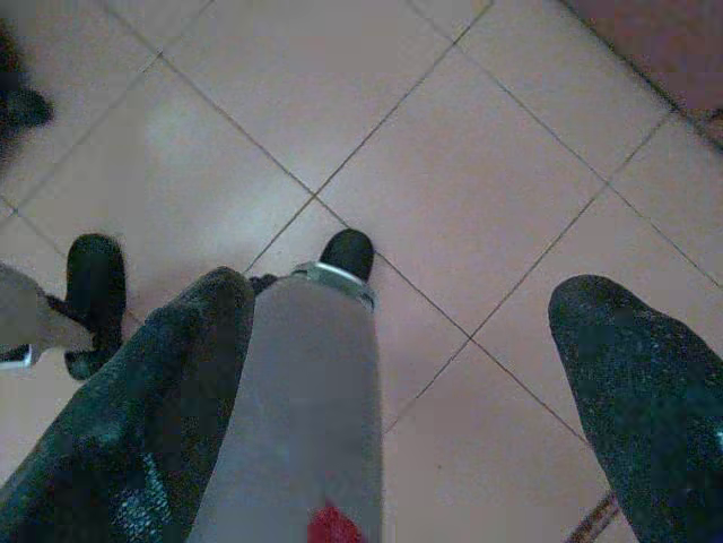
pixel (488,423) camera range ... 635mm.
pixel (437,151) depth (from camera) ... 623mm.
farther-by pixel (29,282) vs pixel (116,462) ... 388mm.
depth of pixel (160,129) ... 615mm.
